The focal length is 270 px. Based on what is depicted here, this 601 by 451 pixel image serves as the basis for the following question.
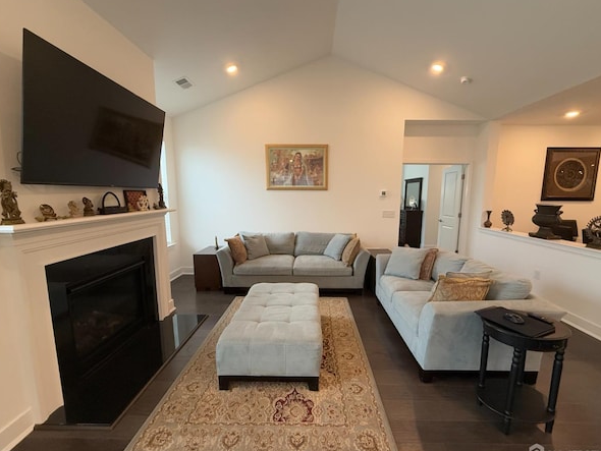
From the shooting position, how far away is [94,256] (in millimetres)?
2275

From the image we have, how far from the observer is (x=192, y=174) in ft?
15.8

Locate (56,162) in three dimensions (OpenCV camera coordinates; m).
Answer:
(-1.55, -0.40, 1.82)

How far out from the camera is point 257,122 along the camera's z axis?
4.63m

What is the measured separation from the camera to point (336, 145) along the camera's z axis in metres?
4.59

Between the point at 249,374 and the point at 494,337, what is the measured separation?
5.53 feet

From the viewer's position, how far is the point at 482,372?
6.08ft

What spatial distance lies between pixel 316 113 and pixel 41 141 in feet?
11.9

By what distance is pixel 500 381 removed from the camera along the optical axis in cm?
199

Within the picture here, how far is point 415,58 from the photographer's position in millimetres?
3575

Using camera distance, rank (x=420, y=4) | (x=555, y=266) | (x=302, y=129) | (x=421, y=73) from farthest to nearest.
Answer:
1. (x=302, y=129)
2. (x=421, y=73)
3. (x=555, y=266)
4. (x=420, y=4)

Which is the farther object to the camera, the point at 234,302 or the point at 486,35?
the point at 234,302

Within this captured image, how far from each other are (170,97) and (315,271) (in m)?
3.23

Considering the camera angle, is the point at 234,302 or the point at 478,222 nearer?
the point at 234,302

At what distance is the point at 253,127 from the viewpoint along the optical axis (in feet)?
15.2

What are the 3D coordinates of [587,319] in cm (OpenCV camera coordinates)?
(305, 100, 278)

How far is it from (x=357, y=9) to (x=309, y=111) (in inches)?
64.6

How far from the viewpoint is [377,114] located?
4490 millimetres

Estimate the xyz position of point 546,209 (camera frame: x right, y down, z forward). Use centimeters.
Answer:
(322, -21, 347)

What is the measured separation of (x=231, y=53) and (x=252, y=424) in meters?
3.79

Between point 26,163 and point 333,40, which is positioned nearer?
point 26,163

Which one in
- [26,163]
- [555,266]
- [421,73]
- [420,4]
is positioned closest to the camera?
[26,163]

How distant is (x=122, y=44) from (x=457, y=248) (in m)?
5.59
